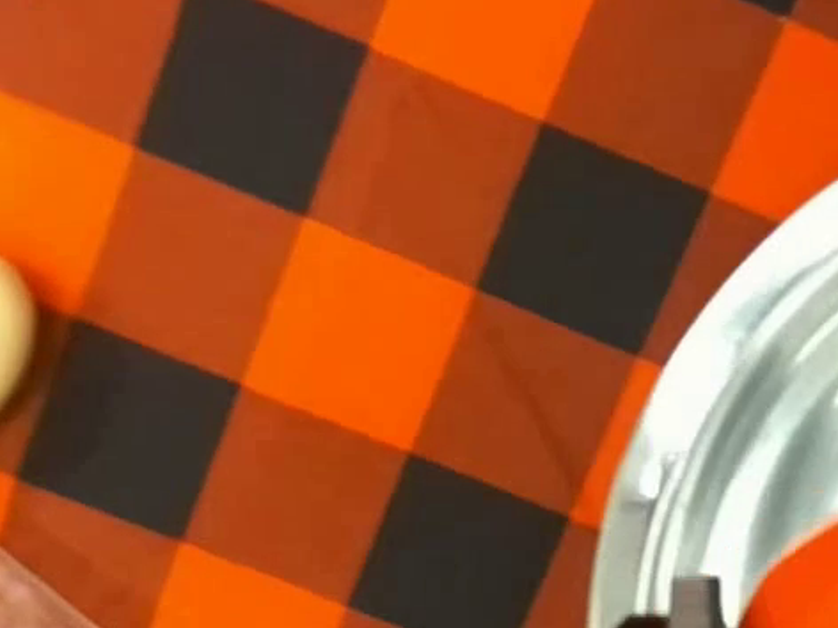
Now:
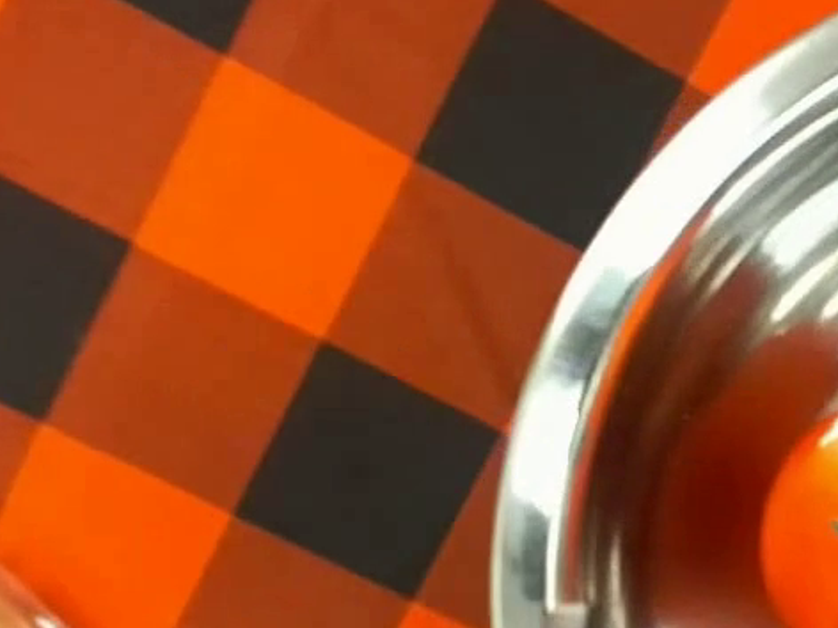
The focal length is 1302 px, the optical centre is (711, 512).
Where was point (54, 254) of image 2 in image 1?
[178, 401]
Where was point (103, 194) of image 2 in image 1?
[214, 346]
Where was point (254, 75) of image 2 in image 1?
[331, 231]
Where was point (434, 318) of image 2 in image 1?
[502, 425]
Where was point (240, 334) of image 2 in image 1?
[339, 454]
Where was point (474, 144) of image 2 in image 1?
[525, 269]
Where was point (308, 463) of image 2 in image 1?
[406, 560]
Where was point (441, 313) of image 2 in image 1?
[508, 420]
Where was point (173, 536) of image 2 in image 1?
out of view
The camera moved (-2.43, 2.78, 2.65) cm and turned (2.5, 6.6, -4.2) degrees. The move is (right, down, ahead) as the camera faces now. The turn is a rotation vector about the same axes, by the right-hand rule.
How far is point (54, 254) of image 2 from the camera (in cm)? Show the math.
Same point in image 1: (178, 401)
Lens distortion: small
With the camera's turn undone = (178, 401) rotated by (-2.5, -6.6, 4.2) degrees = (4, 407)
Parallax in y = 407 - 254 = 153 px
Pixels from centre = 407 - 512 = -105 px
Depth = (focal length · move down - pixels from centre · move ahead) / parallax = (1302 · 2.78 - (-105) · 2.65) / 153 = (3619.56 - (-278.25)) / 153 = 3897.81 / 153 = 25.5 cm
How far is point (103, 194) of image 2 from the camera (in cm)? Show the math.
Same point in image 1: (214, 346)
Lens distortion: small
With the camera's turn undone = (214, 346) rotated by (-2.5, -6.6, 4.2) degrees = (49, 353)
Parallax in y = 353 - 194 = 159 px
Pixels from centre = 353 - 512 = -159 px
Depth = (focal length · move down - pixels from centre · move ahead) / parallax = (1302 · 2.78 - (-159) · 2.65) / 159 = (3619.56 - (-421.35)) / 159 = 4040.91 / 159 = 25.4 cm
